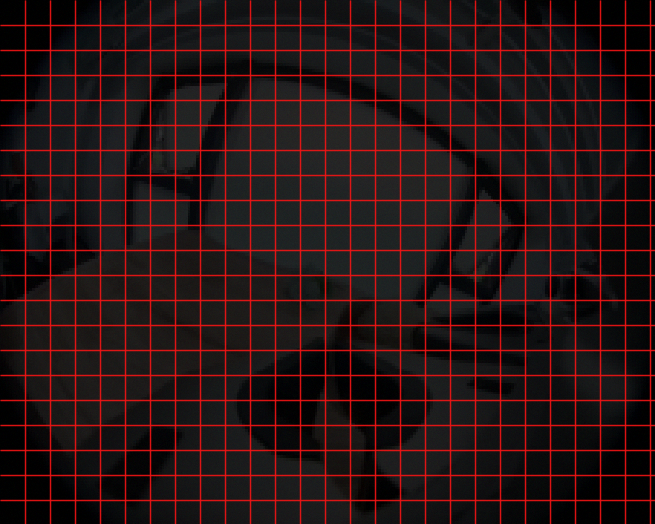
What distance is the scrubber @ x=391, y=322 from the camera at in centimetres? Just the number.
11.6
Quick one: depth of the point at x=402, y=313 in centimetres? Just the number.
11.1
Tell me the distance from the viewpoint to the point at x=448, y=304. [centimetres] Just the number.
113.1
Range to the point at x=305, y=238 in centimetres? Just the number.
91.5
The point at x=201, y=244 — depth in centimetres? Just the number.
49.6
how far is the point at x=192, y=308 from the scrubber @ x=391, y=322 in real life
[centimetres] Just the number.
36.3
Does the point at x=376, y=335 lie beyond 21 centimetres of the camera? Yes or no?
No
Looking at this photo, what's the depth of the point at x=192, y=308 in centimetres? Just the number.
25.4
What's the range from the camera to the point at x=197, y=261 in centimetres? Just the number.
39.5
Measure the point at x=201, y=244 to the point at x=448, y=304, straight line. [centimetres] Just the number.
175.1
